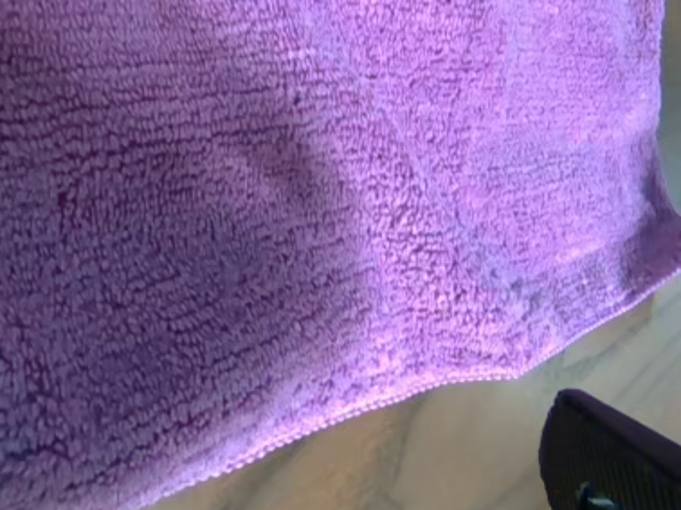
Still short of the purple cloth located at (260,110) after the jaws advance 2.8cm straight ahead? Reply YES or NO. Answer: YES
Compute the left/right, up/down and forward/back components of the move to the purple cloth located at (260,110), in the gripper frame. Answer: left: 0.1cm, up: 3.8cm and forward: 4.6cm
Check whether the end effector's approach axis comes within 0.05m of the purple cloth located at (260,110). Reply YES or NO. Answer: YES
